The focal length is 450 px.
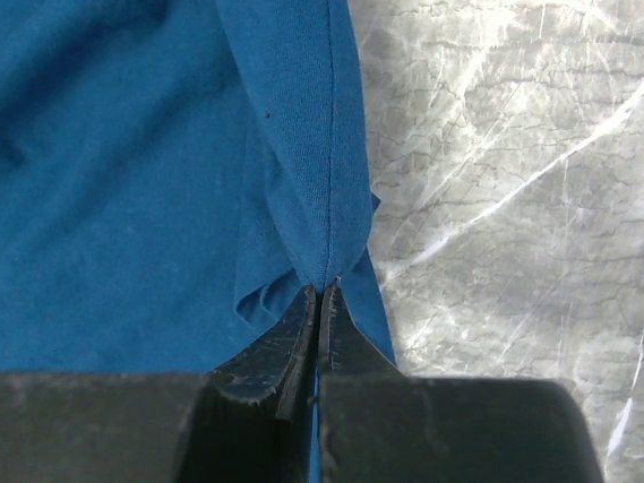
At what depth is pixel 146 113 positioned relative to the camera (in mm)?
197

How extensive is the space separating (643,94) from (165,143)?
8.24 inches

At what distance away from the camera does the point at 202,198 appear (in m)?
0.209

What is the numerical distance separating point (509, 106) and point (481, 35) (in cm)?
3.2

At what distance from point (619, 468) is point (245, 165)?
243 millimetres

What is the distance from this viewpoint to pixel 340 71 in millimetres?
148

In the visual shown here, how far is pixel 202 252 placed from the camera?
8.46 inches

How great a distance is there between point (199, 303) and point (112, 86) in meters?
0.107

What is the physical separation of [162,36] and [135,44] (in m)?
0.012

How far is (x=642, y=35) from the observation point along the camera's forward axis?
0.584ft

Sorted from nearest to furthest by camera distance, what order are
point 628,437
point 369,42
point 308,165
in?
1. point 308,165
2. point 369,42
3. point 628,437

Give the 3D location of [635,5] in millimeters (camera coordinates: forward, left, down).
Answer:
(176, -128, -97)

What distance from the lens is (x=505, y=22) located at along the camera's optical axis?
0.183m

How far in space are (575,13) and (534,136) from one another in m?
0.051

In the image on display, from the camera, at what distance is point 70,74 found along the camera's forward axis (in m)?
0.194

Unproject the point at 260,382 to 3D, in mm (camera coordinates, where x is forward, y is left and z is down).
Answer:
(73, 10, 23)

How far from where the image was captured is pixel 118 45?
191mm

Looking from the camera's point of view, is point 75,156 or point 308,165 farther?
point 75,156

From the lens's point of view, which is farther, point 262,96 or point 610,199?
point 610,199

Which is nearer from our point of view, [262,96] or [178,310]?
[262,96]

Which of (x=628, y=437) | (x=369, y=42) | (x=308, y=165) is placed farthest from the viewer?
(x=628, y=437)

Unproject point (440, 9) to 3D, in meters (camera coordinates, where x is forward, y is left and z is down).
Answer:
(0.185, -0.050, -0.098)

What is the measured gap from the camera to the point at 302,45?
0.146m
